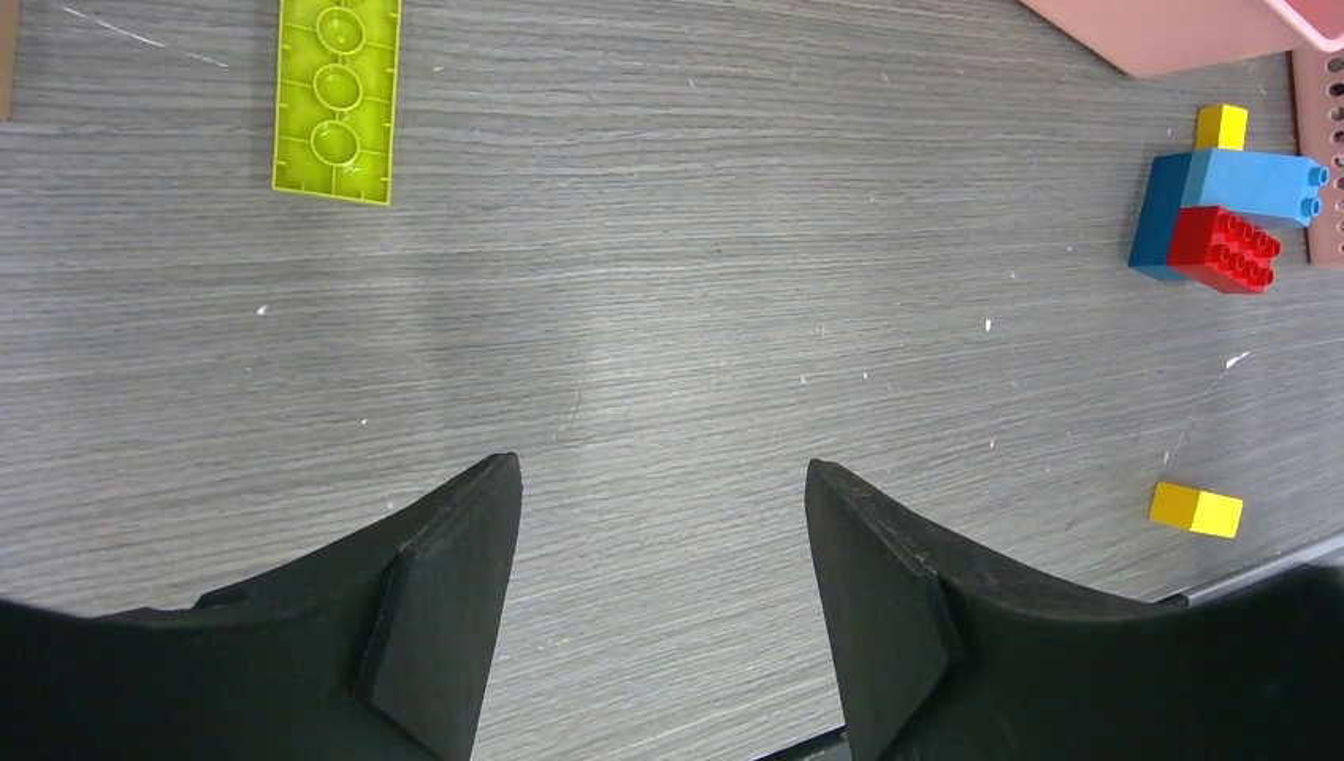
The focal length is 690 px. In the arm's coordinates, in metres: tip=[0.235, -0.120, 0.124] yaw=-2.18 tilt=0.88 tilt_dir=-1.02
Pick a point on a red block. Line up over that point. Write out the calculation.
Red block: at (1224, 252)
Going straight down, the gripper lands at: (531, 407)
Error right in the picture ≈ 0.350 m
Error up in the picture ≈ 0.068 m
Picture right, in the arm's axes = (cos(yaw), sin(yaw)) = (cos(-2.18), sin(-2.18)) = (-0.572, -0.820)
Picture up, in the arm's axes = (-sin(yaw), cos(yaw)) = (0.820, -0.572)
Move = error right · picture right + error up · picture up = 0.350 · (-0.572, -0.820) + 0.068 · (0.820, -0.572) = (-0.144, -0.326) m
New position = tip + move = (0.235, -0.120) + (-0.144, -0.326) = (0.091, -0.446) m
Distance to move = √((-0.144)² + (-0.326)²) = 0.356 m
Already lined up (within 0.02 m)? 0.356 ≥ 0.02, so no
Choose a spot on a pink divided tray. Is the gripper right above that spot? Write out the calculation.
Pink divided tray: at (1154, 35)
Going straight down, the gripper lands at: (531, 407)
Error right in the picture ≈ 0.286 m
Error up in the picture ≈ 0.165 m
Picture right, in the arm's axes = (cos(yaw), sin(yaw)) = (cos(-2.18), sin(-2.18)) = (-0.572, -0.820)
Picture up, in the arm's axes = (-sin(yaw), cos(yaw)) = (0.820, -0.572)
Move = error right · picture right + error up · picture up = 0.286 · (-0.572, -0.820) + 0.165 · (0.820, -0.572) = (-0.028, -0.329) m
New position = tip + move = (0.235, -0.120) + (-0.028, -0.329) = (0.207, -0.449) m
Distance to move = √((-0.028)² + (-0.329)²) = 0.330 m
Lined up (within 0.02 m)? 0.330 ≥ 0.02, so no
